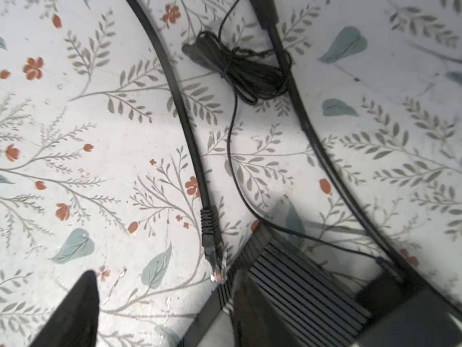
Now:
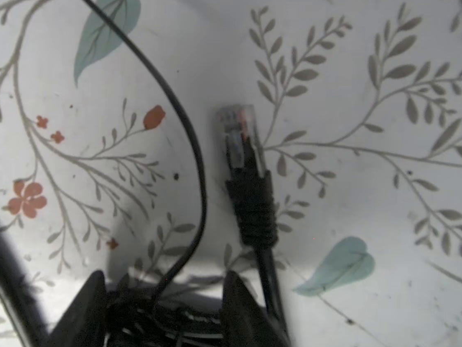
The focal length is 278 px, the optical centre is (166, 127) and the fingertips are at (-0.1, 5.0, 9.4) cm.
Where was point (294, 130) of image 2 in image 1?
out of view
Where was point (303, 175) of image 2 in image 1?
out of view
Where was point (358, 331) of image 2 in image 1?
[363, 86]
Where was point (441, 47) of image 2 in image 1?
out of view
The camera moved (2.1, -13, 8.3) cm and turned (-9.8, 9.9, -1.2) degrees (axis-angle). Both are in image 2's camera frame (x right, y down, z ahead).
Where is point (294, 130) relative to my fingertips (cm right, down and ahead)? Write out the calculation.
Match in image 1: out of view, so can't triangulate
Estimated depth ≈ 9.7 cm
Right of the camera = (x − centre x) × depth / focal length = (294 − 166) × 9.7 / 278 = 4.5 cm
Down from the camera = (y − centre y) × depth / focal length = (130 − 127) × 9.7 / 278 = 0.1 cm
Offset = (right, down, depth) − fingertips = (4.5, 0.1, 9.7) − (-0.1, 5.0, 9.4) = (4.6, -4.9, 0.3) cm
Between the fingers? no
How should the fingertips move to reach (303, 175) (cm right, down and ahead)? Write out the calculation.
Match in image 1: out of view, so can't triangulate
Estimated depth ≈ 9.9 cm
Right of the camera = (x − centre x) × depth / focal length = (303 − 166) × 9.9 / 278 = 4.9 cm
Down from the camera = (y − centre y) × depth / focal length = (175 − 127) × 9.9 / 278 = 1.7 cm
Offset = (right, down, depth) − fingertips = (4.9, 1.7, 9.9) − (-0.1, 5.0, 9.4) = (5.0, -3.3, 0.5) cm
Between the fingers? no
